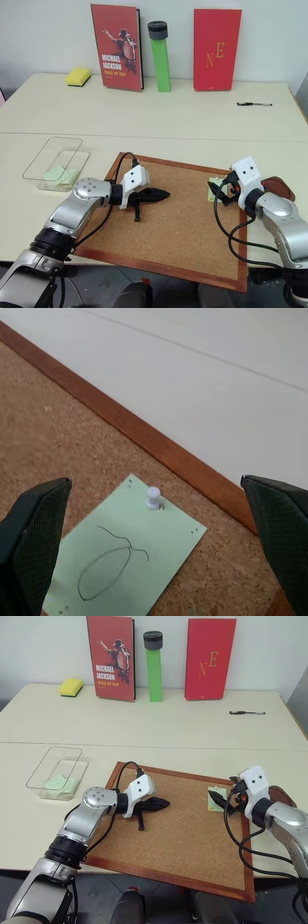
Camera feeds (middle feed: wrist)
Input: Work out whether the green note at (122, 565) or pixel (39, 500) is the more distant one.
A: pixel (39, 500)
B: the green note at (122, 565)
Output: B
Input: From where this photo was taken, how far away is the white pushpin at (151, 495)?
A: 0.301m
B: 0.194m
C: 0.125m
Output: C
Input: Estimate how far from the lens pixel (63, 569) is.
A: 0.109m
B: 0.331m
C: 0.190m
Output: A
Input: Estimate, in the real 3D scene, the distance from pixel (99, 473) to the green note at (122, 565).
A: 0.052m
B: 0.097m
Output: A
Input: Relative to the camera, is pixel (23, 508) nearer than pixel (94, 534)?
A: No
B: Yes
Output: B
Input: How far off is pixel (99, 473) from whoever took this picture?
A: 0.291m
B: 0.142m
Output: B
